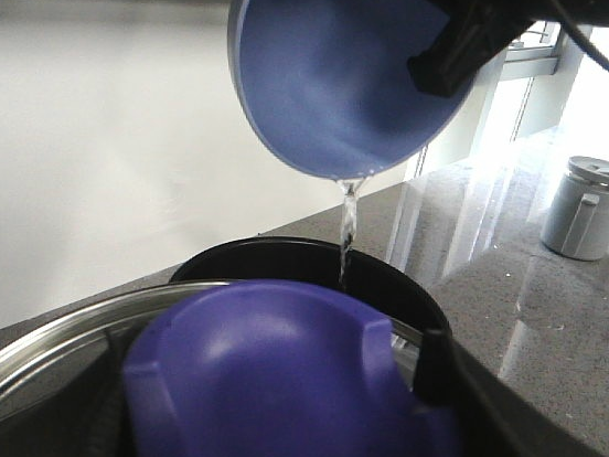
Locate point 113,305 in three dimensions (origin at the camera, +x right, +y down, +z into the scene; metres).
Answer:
(-0.084, 0.034, 0.239)

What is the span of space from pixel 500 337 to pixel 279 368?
0.516m

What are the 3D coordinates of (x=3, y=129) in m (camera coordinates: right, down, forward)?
(-0.218, -0.072, 0.391)

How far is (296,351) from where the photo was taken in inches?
4.01

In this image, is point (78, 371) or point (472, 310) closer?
point (78, 371)

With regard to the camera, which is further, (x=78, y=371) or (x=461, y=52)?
(x=461, y=52)

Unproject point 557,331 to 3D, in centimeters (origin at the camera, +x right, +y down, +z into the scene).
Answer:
(26.8, 10.9, 59.2)

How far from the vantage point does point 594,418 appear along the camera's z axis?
479 millimetres

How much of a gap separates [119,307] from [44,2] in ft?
0.843

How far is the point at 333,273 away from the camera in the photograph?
42.0cm

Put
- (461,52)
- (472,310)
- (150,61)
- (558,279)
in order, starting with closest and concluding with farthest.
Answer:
(461,52) < (150,61) < (472,310) < (558,279)

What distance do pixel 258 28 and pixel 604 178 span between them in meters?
0.587

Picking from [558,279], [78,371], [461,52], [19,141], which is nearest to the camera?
[78,371]

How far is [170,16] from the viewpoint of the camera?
1.500 ft

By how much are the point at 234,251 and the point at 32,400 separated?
194 millimetres

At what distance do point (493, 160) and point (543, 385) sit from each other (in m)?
0.665

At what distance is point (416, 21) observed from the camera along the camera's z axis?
0.324m

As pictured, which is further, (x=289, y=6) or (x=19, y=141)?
(x=19, y=141)

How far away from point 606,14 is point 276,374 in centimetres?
23.7

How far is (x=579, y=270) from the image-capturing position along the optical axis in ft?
2.386

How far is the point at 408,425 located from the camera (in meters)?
0.091

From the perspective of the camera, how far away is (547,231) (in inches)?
30.45

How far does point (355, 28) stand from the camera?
323 mm
